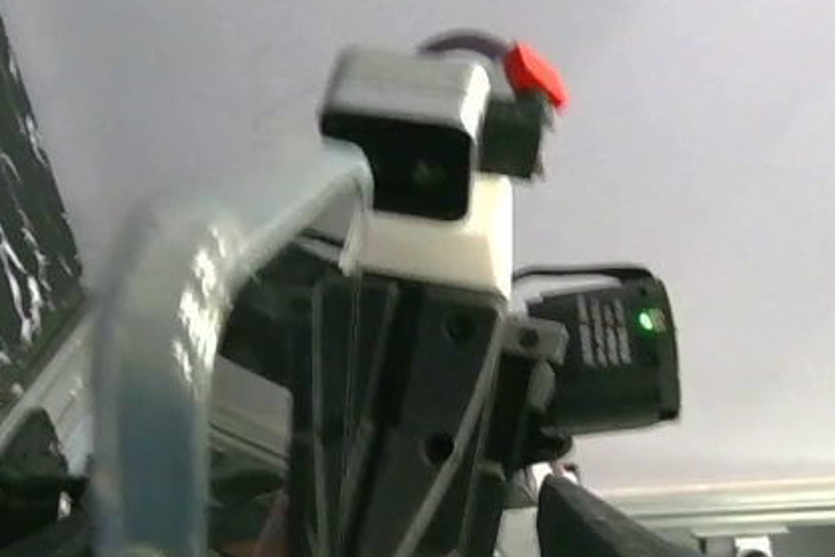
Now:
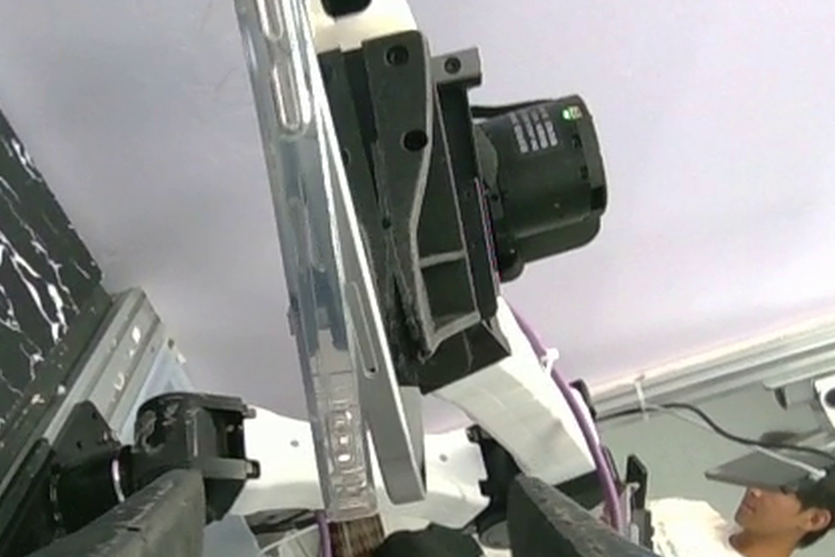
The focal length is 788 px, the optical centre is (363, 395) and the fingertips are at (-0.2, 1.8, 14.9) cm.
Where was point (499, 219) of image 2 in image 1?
[545, 419]
